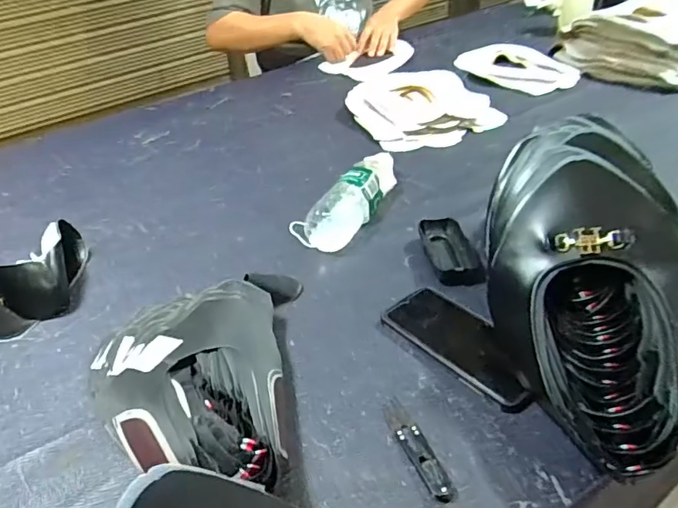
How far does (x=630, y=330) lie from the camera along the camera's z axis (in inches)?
18.10

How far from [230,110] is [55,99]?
1.253 meters

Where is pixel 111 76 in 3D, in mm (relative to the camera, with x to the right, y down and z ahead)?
(-895, -701, 2014)

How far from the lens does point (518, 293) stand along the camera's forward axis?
504 mm

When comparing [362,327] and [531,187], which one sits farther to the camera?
[362,327]

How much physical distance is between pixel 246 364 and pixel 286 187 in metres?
0.421

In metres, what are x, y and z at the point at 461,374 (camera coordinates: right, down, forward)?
(0.115, 0.115, 0.522)

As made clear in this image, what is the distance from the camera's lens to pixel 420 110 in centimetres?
99.1

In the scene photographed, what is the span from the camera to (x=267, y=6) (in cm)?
131.4

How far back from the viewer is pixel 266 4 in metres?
1.310

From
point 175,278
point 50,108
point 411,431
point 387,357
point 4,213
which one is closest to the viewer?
point 411,431

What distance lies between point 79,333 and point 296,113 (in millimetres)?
626

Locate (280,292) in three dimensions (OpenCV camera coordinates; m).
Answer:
(-0.068, 0.044, 0.610)

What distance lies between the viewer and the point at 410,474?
1.460ft

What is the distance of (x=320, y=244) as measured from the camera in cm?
69.6

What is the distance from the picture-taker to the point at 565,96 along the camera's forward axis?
3.602ft

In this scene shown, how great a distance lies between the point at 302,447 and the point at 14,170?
29.68 inches

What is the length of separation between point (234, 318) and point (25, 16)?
1.953m

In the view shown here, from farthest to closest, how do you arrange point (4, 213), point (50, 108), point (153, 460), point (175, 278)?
point (50, 108) → point (4, 213) → point (175, 278) → point (153, 460)

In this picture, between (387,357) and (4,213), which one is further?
(4,213)

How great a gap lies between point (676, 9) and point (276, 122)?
89.0cm

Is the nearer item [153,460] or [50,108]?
[153,460]

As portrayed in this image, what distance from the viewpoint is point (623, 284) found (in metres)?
0.485
